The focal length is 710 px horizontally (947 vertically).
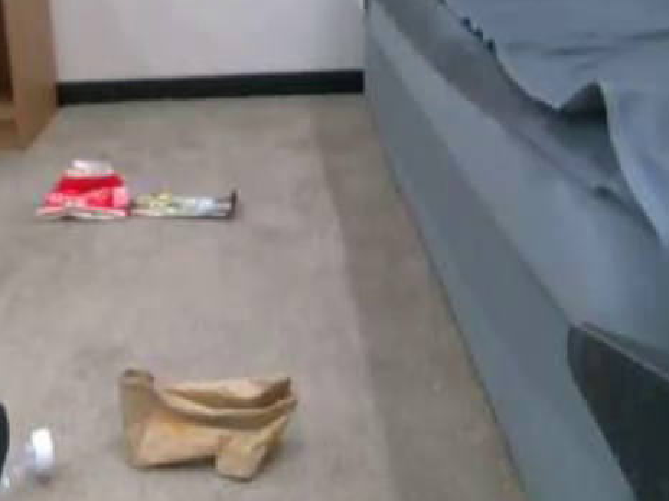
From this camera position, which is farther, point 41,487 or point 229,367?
point 229,367

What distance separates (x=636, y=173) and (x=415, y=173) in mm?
658

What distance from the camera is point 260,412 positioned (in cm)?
71.0

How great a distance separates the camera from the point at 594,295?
1.578 feet

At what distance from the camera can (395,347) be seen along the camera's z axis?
900mm

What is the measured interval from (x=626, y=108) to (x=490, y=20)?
33.5cm

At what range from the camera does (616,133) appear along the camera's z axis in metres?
0.467

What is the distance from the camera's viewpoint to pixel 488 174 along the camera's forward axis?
2.289ft

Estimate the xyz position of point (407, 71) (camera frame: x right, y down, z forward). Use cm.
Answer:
(10.2, -19.7, 106.6)

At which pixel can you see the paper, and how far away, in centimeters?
(205,422), 70.7 centimeters

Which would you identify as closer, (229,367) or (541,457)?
(541,457)

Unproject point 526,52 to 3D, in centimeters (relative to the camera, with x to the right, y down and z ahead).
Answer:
(17.2, -13.6, 67.7)

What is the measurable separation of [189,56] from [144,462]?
124.7cm

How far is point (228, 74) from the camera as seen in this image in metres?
1.830

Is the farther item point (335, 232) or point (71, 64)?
point (71, 64)

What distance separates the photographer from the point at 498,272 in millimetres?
710

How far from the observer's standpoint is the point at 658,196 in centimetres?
42.3

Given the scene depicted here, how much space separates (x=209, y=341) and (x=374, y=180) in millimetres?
553
